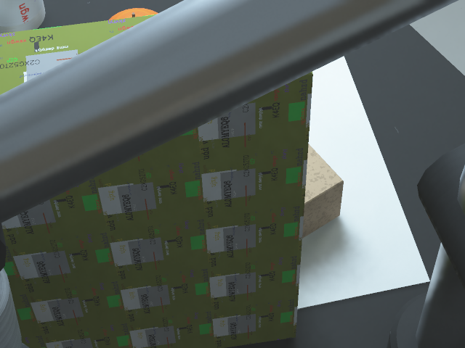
[request] What's the length of the vector from the surface at <440, 222> to the surface at <458, 288> in metres? Number only.
[reply] 0.055
[request] What's the length of the vector from the surface at <447, 318> to the surface at <344, 22> in metres? Number only.
[reply] 0.311
[request] What's the length of the vector from the surface at <296, 293> to the surface at <85, 191> in metres? Number only.
[reply] 0.193
